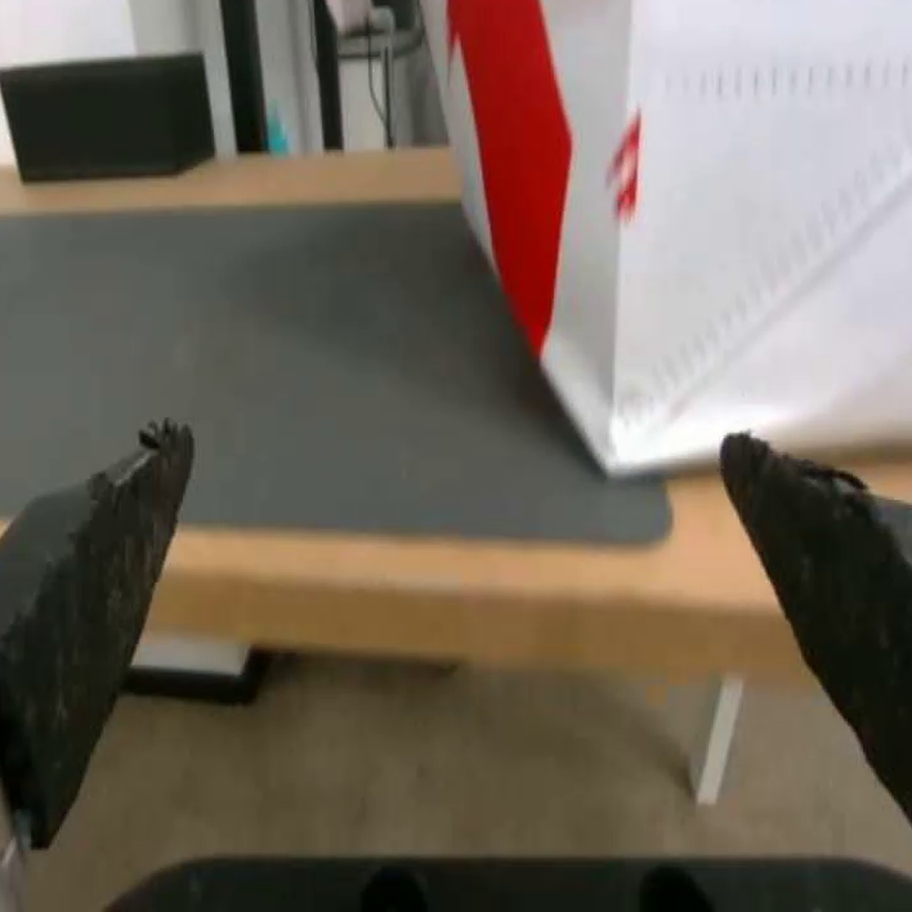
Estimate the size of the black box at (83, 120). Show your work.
Physical size ≈ 23.4 cm
Edges: (9, 126), (211, 110)
Apparent size = sqrt((211 - 9)^2 + (126 - 110)^2) = 203 px
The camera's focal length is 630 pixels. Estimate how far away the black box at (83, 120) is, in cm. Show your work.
Distance from the camera = focal length * physical size / apparent size = 630 * 23.4 / 203 = 72.6 cm
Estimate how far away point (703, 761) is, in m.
1.022
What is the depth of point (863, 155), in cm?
18.8
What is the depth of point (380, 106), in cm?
194.6
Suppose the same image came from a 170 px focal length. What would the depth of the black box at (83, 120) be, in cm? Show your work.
Distance from the camera = focal length * physical size / apparent size = 170 * 23.4 / 203 = 19.6 cm
